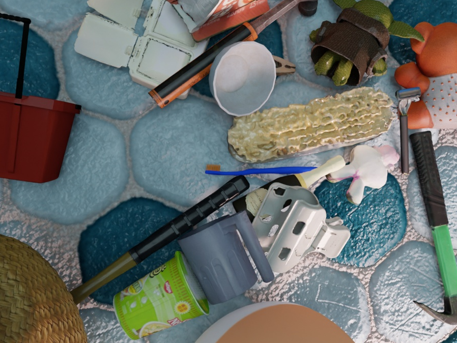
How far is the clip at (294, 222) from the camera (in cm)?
68.3
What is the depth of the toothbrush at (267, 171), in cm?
73.1
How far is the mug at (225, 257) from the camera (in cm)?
66.2
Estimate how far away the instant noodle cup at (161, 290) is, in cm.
65.5
